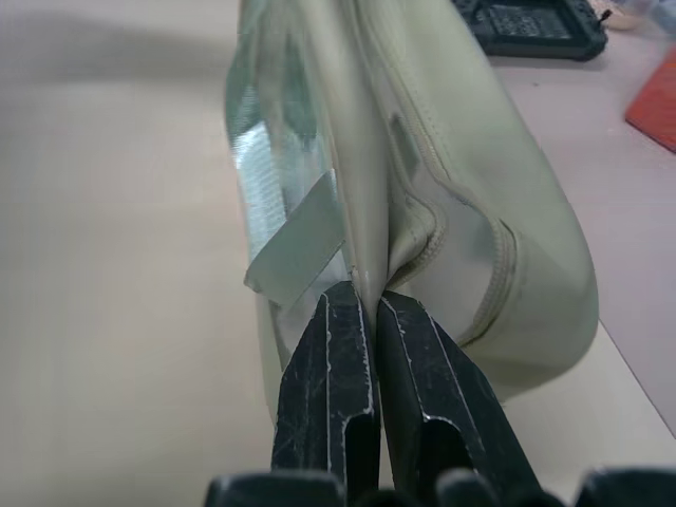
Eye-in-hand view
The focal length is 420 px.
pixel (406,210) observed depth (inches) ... 4.0
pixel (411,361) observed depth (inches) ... 2.6
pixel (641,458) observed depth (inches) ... 9.9
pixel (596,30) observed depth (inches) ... 18.3
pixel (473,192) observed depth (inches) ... 4.3
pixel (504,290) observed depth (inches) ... 3.8
